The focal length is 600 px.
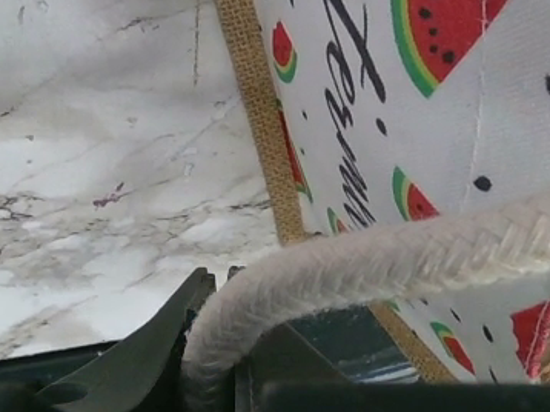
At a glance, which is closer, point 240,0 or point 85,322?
point 240,0

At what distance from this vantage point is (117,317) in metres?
0.267

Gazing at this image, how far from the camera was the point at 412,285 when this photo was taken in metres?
0.069

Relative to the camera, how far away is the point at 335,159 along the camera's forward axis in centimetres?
19.1

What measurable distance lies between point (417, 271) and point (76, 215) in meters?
0.188

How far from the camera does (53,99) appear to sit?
20.4cm

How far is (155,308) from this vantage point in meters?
0.274

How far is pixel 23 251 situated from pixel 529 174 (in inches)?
7.46

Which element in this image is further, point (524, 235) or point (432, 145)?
point (432, 145)

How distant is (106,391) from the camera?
0.239 feet

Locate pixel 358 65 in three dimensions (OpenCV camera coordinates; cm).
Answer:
(2.0, -3.3, 14.4)

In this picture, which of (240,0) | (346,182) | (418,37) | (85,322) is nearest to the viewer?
(418,37)

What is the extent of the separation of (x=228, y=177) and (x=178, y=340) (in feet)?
0.543

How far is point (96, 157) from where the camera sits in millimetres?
222

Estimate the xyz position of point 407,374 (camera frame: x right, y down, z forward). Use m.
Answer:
(0.087, 0.111, 0.399)

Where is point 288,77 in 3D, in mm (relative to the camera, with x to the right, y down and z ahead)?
(4, -45, 210)

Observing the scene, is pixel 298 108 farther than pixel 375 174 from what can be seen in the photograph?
Yes

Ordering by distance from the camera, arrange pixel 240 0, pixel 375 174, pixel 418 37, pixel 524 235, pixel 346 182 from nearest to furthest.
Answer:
1. pixel 524 235
2. pixel 418 37
3. pixel 375 174
4. pixel 346 182
5. pixel 240 0

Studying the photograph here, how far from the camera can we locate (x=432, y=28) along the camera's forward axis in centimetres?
11.0

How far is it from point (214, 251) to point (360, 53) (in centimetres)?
15.1

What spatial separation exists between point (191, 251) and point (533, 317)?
0.566 feet

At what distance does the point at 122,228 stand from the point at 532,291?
171mm

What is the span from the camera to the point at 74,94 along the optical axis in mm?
207
